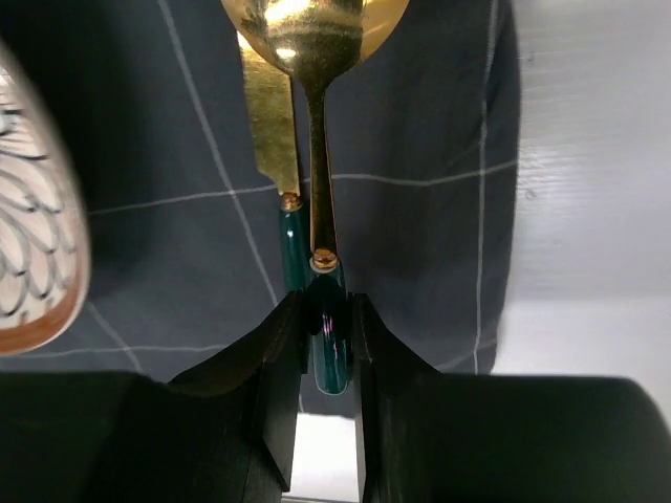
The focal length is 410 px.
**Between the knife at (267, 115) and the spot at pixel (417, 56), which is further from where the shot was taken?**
The knife at (267, 115).

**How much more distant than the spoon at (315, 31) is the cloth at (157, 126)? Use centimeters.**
5 centimetres.

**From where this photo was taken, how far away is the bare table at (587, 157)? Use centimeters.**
14 centimetres.

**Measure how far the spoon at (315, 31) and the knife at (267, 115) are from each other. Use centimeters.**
5 centimetres.

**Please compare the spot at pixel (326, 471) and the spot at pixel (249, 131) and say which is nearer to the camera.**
The spot at pixel (249, 131).

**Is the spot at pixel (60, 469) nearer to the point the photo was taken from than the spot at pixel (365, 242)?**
Yes.

